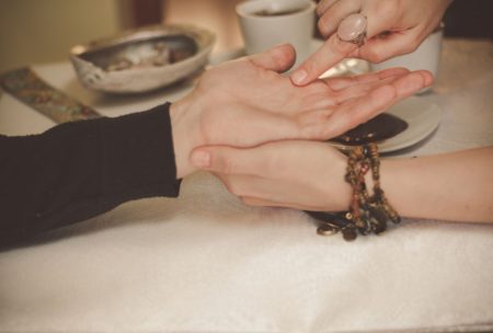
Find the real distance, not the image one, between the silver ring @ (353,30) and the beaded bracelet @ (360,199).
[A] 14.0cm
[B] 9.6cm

[A] 14.0cm

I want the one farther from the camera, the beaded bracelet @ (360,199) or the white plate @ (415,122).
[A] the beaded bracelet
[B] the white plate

[B] the white plate

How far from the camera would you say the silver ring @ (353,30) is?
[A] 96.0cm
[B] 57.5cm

[B] 57.5cm

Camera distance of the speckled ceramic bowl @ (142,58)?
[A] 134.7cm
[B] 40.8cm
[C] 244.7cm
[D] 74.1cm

[D] 74.1cm

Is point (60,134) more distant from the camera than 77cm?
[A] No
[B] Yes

[A] No

